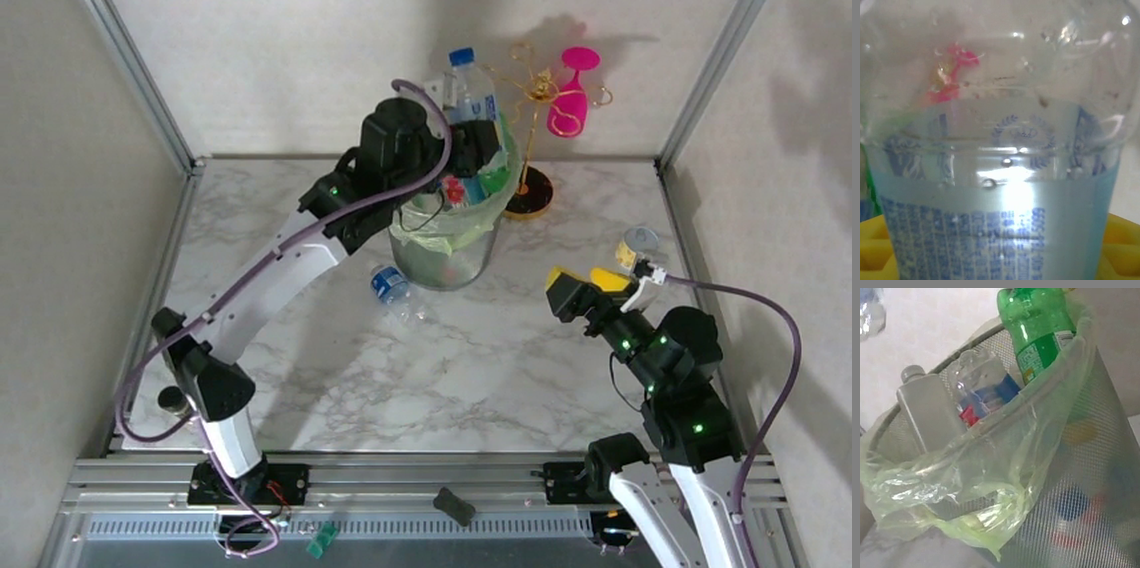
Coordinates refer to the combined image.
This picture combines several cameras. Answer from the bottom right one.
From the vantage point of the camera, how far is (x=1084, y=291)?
0.59 metres

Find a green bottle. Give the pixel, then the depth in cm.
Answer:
(1039, 326), 34.5 cm

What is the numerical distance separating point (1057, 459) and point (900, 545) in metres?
0.57

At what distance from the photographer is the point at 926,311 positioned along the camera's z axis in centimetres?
70.6

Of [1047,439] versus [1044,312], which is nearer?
[1047,439]

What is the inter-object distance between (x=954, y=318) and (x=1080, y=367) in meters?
0.44

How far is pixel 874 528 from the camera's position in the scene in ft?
2.95

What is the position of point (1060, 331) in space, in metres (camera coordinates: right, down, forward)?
(0.052, -0.082, 0.339)

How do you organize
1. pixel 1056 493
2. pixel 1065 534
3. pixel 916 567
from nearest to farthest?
1. pixel 1056 493
2. pixel 1065 534
3. pixel 916 567

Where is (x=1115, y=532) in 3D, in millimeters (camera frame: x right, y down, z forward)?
(110, 99, 368)

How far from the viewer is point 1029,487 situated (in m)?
0.30

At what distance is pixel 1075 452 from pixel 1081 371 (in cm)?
6.5

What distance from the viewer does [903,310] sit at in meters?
0.72

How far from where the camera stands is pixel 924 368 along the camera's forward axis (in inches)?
31.43

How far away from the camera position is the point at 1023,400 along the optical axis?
276 millimetres

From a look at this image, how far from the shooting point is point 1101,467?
34.1cm

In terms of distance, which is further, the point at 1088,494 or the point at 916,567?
the point at 916,567

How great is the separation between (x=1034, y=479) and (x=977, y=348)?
0.838 feet
